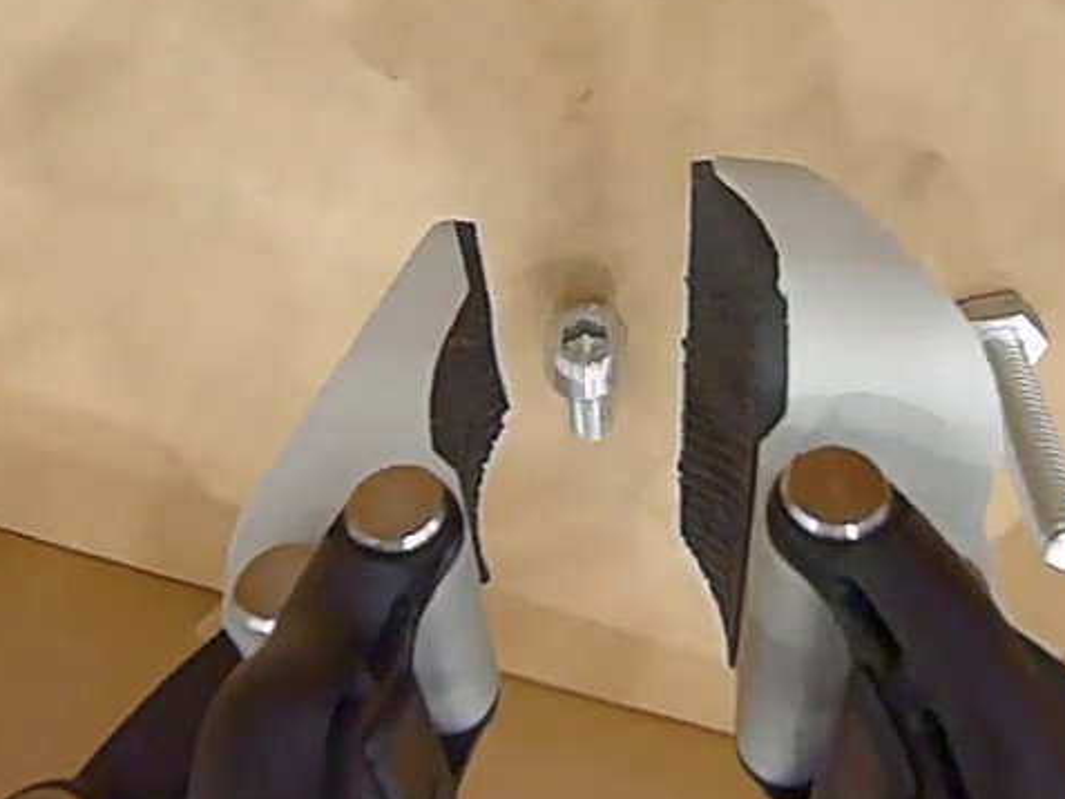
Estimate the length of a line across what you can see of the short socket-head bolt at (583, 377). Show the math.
Physical size ≈ 2.1 cm
Edges: (577, 436), (591, 303)
Size in the image = √((591 - 577)² + (436 - 303)²) = 134 px
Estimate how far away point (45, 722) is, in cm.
16.5
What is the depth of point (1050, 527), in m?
0.131
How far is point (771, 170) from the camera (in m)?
0.116
